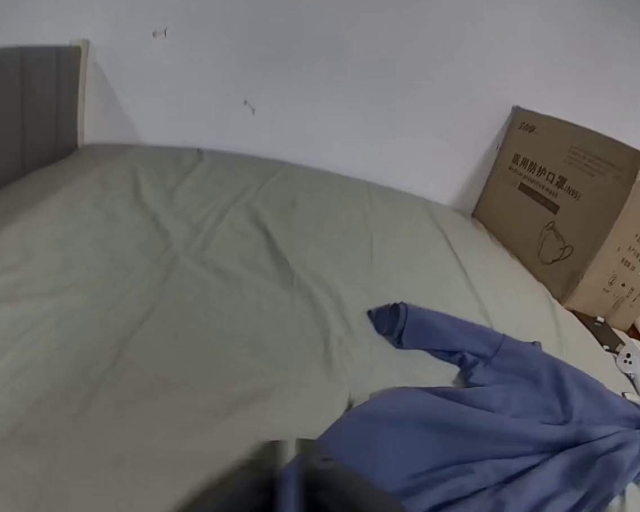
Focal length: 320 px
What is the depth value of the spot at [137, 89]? Close to 86.1cm.
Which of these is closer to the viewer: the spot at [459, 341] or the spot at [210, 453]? It looks like the spot at [210, 453] is nearer.
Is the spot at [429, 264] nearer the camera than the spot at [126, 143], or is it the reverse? Closer: the spot at [429, 264]
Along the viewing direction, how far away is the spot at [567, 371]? Looks like 34.0cm.
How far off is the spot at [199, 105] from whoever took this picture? 93.0cm or so.
